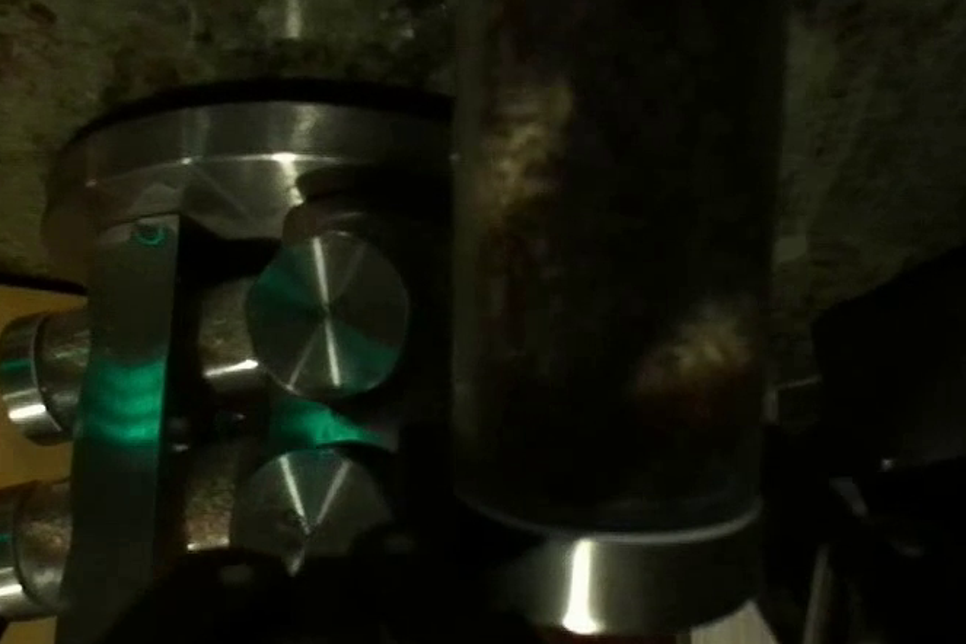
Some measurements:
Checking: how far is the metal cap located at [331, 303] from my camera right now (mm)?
277 mm or so.
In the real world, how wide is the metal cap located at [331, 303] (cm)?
Probably around 4.4 cm.
